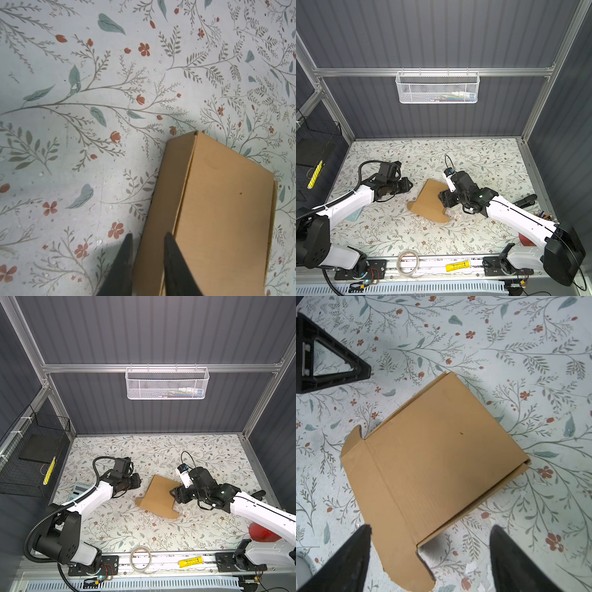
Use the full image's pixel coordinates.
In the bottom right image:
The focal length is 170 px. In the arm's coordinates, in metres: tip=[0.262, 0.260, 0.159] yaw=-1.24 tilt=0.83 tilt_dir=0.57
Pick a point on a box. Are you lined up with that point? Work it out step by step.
Box: pixel (432, 457)
Where the gripper would land if lowered straight down: (454, 519)
Gap right in the image ≈ -0.024 m
Gap up in the image ≈ 0.064 m
Image right, in the arm's axes = (cos(yaw), sin(yaw)) = (cos(-1.24), sin(-1.24)) = (0.325, -0.946)
Image up, in the arm's axes = (-sin(yaw), cos(yaw)) = (0.946, 0.325)
Move = gap right · image right + gap up · image up = -0.024 · (0.325, -0.946) + 0.064 · (0.946, 0.325) = (0.053, 0.044) m
Goal = tip + move = (0.262, 0.260) + (0.053, 0.044) = (0.315, 0.304) m
Distance to move = √(0.053² + 0.044²) = 0.069 m
Lined up (within 0.02 m)? 0.069 ≥ 0.02, so no
